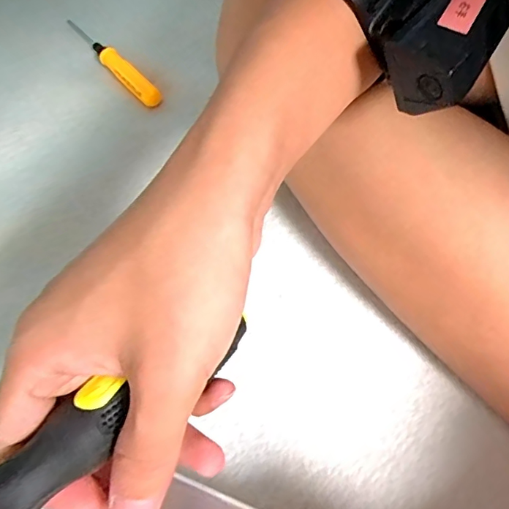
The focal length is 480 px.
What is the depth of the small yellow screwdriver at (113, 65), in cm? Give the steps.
Edges: (70, 20), (157, 107)
Actual size parallel to the image plane ≈ 10.3 cm
Size in pixels = √((157 − 70)² + (107 − 20)²) = 123 px
Depth = focal length × actual size ÷ size in pixels = 480 × 10.3 ÷ 123 = 40.2 cm
